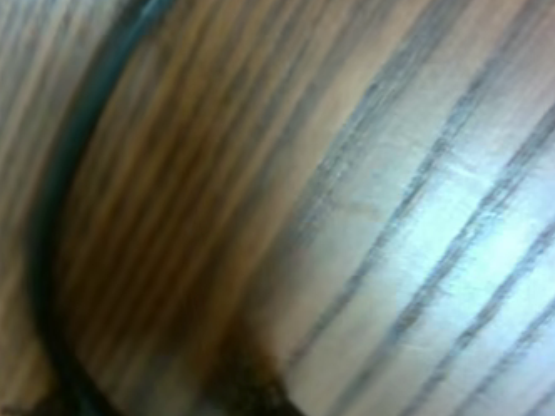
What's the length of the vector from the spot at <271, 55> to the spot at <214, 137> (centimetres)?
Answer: Approximately 1.3cm.
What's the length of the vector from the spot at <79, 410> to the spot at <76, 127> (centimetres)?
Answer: Approximately 4.9cm.
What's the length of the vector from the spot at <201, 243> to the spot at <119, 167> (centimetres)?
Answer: Approximately 1.7cm.
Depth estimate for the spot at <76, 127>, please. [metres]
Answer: Approximately 0.074m.
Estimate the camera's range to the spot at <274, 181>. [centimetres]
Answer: Approximately 8.0cm.
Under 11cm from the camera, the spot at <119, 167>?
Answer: Yes.
